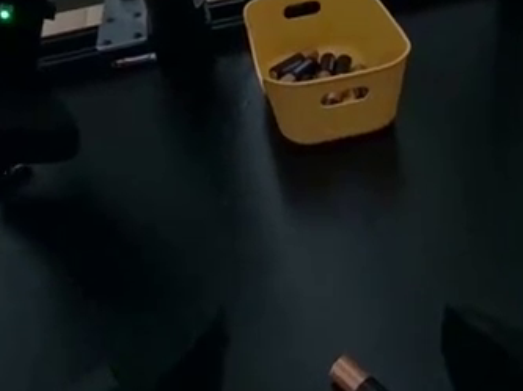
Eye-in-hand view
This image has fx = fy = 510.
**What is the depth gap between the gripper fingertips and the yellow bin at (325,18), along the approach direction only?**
38.4 cm.

